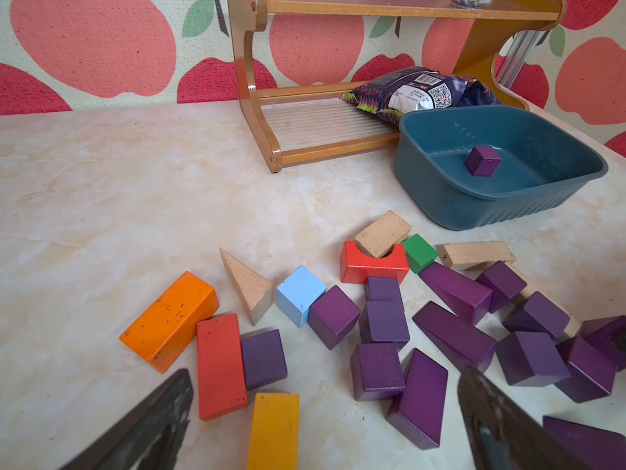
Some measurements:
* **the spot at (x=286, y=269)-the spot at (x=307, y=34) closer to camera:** The spot at (x=286, y=269)
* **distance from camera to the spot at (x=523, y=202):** 28.0cm
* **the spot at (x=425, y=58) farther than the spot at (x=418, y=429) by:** 41.5cm
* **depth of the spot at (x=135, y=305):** 22.4cm
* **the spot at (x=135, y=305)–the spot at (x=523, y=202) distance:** 39.2cm
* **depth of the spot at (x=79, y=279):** 23.4cm
